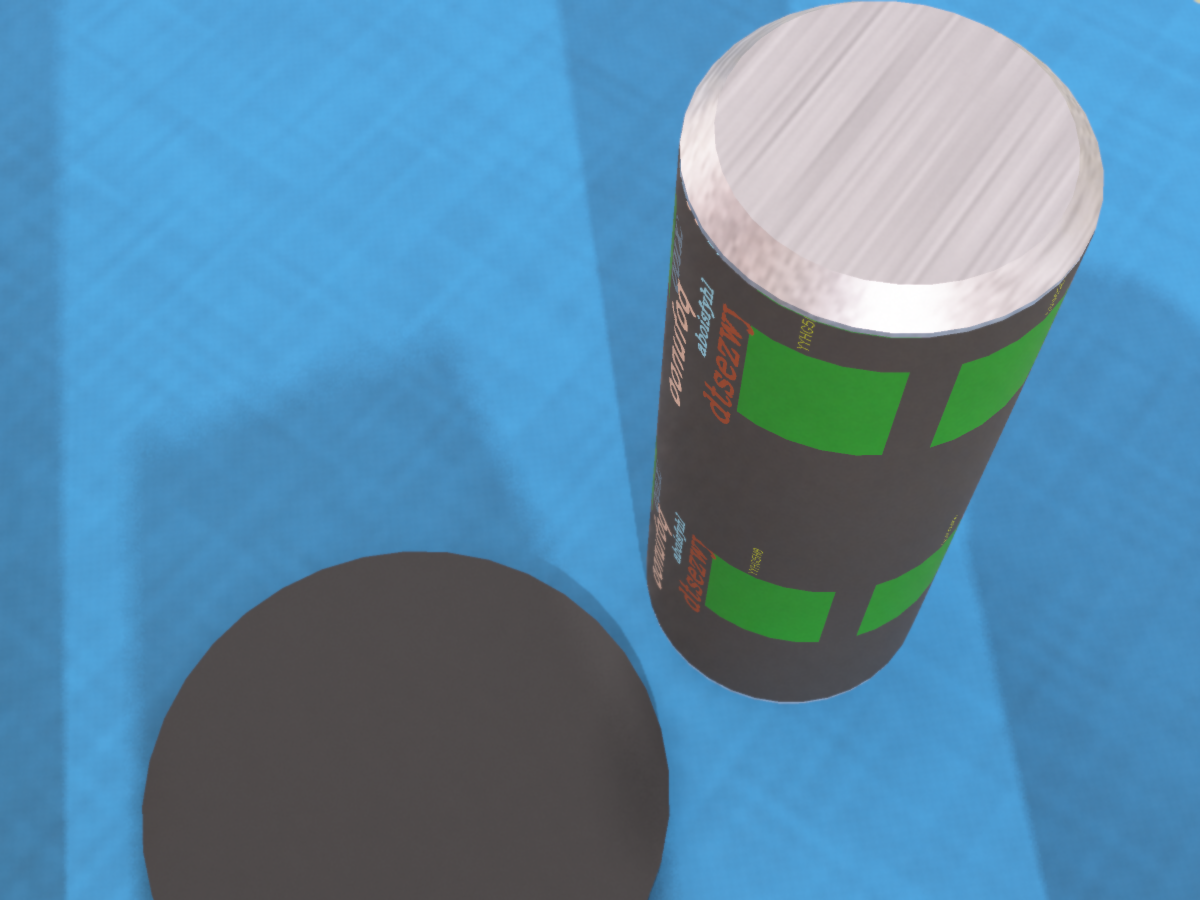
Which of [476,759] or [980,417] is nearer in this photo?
[980,417]

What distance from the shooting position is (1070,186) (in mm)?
191

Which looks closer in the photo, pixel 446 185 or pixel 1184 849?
pixel 1184 849

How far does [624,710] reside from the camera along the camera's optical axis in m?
0.295

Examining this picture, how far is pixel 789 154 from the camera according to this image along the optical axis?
193mm

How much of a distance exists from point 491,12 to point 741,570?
190 millimetres

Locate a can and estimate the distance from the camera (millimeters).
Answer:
(849, 328), 187 millimeters

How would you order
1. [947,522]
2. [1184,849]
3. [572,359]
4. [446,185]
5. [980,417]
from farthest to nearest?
[446,185] → [572,359] → [1184,849] → [947,522] → [980,417]

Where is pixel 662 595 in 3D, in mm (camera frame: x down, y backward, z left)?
(27, -290, -11)

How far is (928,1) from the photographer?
0.388 m

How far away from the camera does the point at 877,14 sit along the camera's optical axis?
0.672ft

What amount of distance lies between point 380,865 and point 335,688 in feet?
0.114

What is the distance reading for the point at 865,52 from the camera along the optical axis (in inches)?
7.94

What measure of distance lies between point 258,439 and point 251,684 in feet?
0.182

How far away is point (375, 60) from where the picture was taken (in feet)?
1.239

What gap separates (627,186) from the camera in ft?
1.181

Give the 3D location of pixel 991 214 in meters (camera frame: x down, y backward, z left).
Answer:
(-0.028, -0.189, -0.047)

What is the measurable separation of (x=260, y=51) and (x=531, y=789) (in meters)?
0.194
